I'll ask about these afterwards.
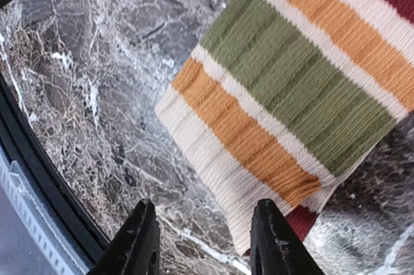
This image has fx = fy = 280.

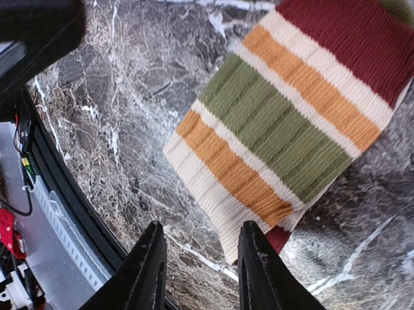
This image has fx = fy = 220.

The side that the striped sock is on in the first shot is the right.
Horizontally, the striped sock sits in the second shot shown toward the right.
